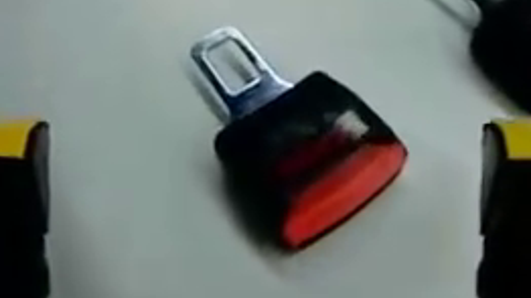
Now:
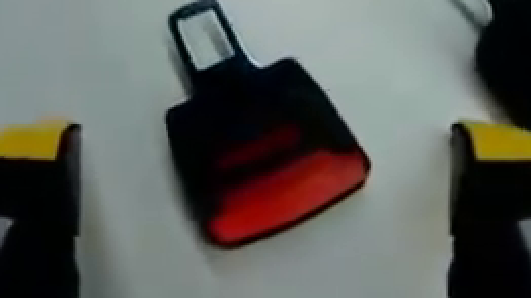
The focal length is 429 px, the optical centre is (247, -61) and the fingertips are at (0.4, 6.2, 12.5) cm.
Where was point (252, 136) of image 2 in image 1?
[303, 143]
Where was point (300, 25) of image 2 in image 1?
[311, 43]
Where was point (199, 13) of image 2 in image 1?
[219, 44]
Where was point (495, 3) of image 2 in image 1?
[481, 4]
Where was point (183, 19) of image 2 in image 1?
[205, 51]
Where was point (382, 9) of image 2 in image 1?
[378, 20]
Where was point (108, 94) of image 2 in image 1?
[140, 129]
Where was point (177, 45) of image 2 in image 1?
[205, 75]
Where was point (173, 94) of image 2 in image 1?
[209, 121]
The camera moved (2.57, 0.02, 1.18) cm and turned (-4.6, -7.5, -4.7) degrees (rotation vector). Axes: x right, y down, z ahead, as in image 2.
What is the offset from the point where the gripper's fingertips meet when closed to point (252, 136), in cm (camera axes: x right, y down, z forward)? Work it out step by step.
Match in image 1: (303, 143)
Lens distortion: large, but it has little effect on this depth
Without the rotation = (303, 143) rotated by (4.6, 7.5, 4.7) degrees = (343, 112)
Disparity in x = 343 − 252 = 91 px
Pixels from centre = 343 − 247 = 96 px
Depth = (focal length × move right − pixels from centre × move ahead) ÷ disparity = (429 × 2.57 − 96 × 1.18) ÷ 91 = (1102.53 − 113.28) ÷ 91 = 989.25 ÷ 91 = 10.9 cm
Right of the camera ≈ 0.1 cm
Down from the camera ≈ 5.5 cm
From the fingertips = (right, down, depth) − fingertips = (0.1, 5.5, 10.9) − (0.4, 6.2, 12.5) = (-0.3, -0.7, -1.6) cm
Between the fingers? yes
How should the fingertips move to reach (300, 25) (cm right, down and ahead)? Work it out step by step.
Match in image 1: (311, 43)
Lens distortion: small
Without the rotation = (311, 43) rotated by (4.6, 7.5, 4.7) degrees = (361, 17)
Disparity in x = 361 − 300 = 61 px
Pixels from centre = 361 − 247 = 114 px
Depth = (focal length × move right − pixels from centre × move ahead) ÷ disparity = (429 × 2.57 − 114 × 1.18) ÷ 61 = (1102.53 − 134.52) ÷ 61 = 968.01 ÷ 61 = 15.9 cm
Right of the camera = (x − centre x) × depth ÷ focal length = (300 − 247) × 15.9 ÷ 429 = 2.0 cm
Down from the camera = (y − centre y) × depth ÷ focal length = (25 − (-61)) × 15.9 ÷ 429 = 3.2 cm
From the fingertips = (right, down, depth) − fingertips = (2.0, 3.2, 15.9) − (0.4, 6.2, 12.5) = (1.6, -3.0, 3.4) cm
Between the fingers? no
